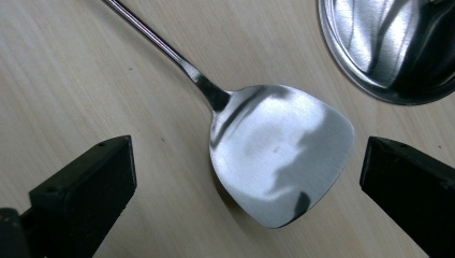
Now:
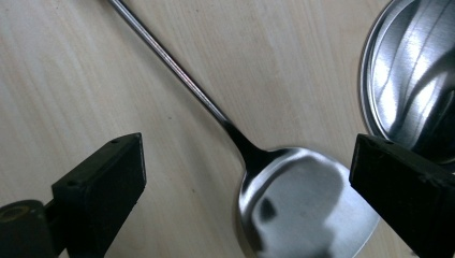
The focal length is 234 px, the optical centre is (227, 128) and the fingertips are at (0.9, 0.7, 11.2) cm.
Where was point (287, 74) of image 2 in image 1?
[242, 15]
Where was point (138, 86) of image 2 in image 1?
[96, 41]
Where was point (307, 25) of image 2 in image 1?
out of view
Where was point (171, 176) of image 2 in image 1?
[138, 127]
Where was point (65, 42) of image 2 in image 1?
[21, 5]
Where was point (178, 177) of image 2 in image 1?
[146, 127]
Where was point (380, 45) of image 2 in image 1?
out of view
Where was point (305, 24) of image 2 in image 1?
out of view
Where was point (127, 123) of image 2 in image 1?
[89, 77]
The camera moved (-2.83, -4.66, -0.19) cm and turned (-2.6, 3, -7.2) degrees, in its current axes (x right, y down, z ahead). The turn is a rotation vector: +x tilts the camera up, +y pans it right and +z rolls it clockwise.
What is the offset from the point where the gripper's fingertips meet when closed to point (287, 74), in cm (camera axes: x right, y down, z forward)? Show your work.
In image 1: (242, 15)
Lens distortion: small
With the camera's turn undone = (242, 15) rotated by (2.6, -3, 7.2) degrees = (245, 4)
Shift in y = 4 - 74 = -70 px
Pixels from centre = 4 - 128 = -124 px
Depth = (focal length * move down - pixels from centre * move ahead) / shift = (234 * (-4.66) - (-124) * (-0.19)) / (-70) = (-1090.44 - 23.56) / (-70) = -1114 / (-70) = 15.9 cm
Right of the camera = (x - centre x) * depth / focal length = (287 - 227) * 15.9 / 234 = 4.1 cm
Down from the camera = (y - centre y) * depth / focal length = (74 - 128) * 15.9 / 234 = -3.7 cm
From the fingertips = (right, down, depth) - fingertips = (4.1, -3.7, 15.9) - (0.9, 0.7, 11.2) = (3.2, -4.4, 4.7) cm
Between the fingers? no
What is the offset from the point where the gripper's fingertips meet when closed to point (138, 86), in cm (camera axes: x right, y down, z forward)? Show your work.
In image 1: (96, 41)
Lens distortion: small
With the camera's turn undone = (96, 41) rotated by (2.6, -3, 7.2) degrees = (90, 8)
Shift in y = 8 - 86 = -78 px
Pixels from centre = 8 - 128 = -120 px
Depth = (focal length * move down - pixels from centre * move ahead) / shift = (234 * (-4.66) - (-120) * (-0.19)) / (-78) = (-1090.44 - 22.8) / (-78) = -1113.24 / (-78) = 14.3 cm
Right of the camera = (x - centre x) * depth / focal length = (138 - 227) * 14.3 / 234 = -5.4 cm
Down from the camera = (y - centre y) * depth / focal length = (86 - 128) * 14.3 / 234 = -2.6 cm
From the fingertips = (right, down, depth) - fingertips = (-5.4, -2.6, 14.3) - (0.9, 0.7, 11.2) = (-6.3, -3.3, 3.1) cm
Between the fingers? no
